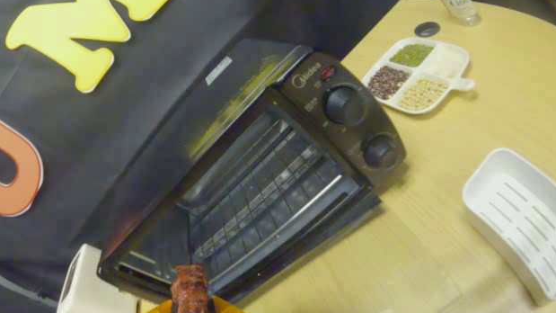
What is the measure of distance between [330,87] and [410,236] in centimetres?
18.6

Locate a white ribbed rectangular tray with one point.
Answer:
[526, 225]

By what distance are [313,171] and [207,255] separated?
0.198 m

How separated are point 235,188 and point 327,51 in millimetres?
439

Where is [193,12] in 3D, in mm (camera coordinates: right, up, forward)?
(-150, 358, 525)

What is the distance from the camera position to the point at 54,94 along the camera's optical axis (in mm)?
478

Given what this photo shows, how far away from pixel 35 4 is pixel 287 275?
0.794 meters

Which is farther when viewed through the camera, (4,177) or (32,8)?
(4,177)

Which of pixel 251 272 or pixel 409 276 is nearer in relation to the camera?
pixel 409 276

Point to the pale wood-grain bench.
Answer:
[510, 103]

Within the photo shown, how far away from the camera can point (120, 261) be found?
0.829 ft

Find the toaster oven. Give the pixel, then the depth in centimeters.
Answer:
(268, 165), 43.7 centimeters

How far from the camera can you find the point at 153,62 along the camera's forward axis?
0.538 meters

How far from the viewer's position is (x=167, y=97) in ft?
1.871

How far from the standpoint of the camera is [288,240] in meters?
0.324

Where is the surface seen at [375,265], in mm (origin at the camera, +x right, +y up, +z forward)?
(110, -124, 274)

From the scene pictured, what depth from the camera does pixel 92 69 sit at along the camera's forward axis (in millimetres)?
498

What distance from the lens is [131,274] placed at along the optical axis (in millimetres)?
257

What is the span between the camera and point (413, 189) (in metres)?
0.309

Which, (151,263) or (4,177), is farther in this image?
(4,177)
